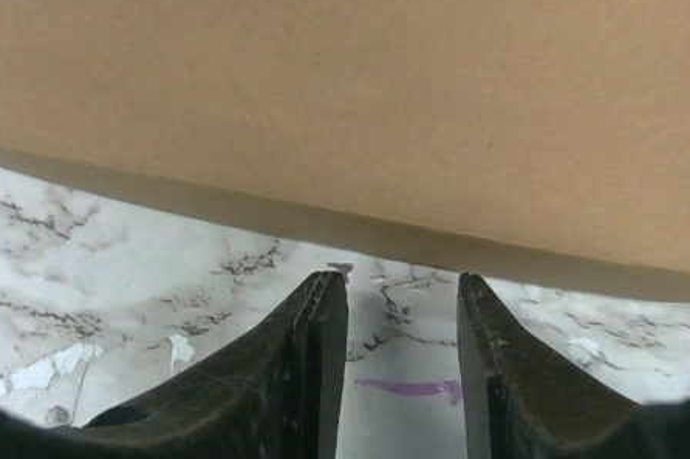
how far r the fingers from the paper box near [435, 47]
Give it in mm. No need to be exact.
53 millimetres
